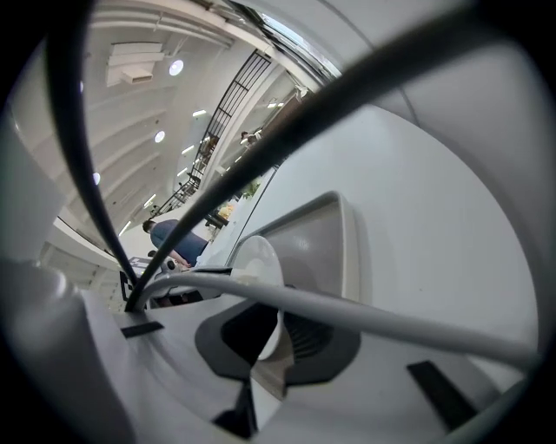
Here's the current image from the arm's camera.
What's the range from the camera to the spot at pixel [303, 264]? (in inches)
around 6.4 inches
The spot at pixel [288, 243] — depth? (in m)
around 0.213 metres
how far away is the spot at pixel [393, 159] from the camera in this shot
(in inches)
around 5.8 inches
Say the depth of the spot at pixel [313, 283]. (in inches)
around 5.3 inches
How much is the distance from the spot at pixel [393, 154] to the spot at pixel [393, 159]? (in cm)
around 1.5 centimetres
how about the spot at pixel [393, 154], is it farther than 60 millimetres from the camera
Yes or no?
yes
